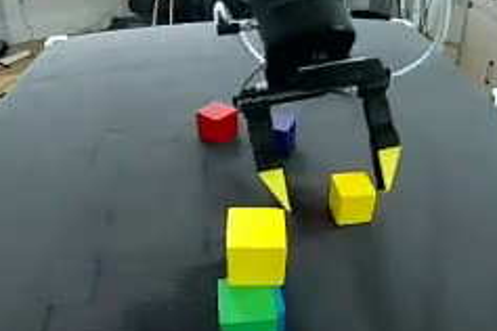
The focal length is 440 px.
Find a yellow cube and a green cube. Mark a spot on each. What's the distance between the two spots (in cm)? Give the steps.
Yellow cube: at (256, 231), depth ≈ 23.1 cm
Green cube: at (248, 309), depth ≈ 23.0 cm
Difference in the image plane ≈ 4.1 cm
Depth difference = 23.1 - 23.0 = 0.1 cm
Distance = √(difference in the image plane² + depth difference²) = √(4.1² + 0.1²) = 4.1 cm
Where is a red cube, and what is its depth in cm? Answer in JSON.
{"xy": [219, 124], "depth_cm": 43.5}
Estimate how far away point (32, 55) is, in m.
2.895
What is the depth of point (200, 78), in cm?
57.4
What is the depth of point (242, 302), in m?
0.233
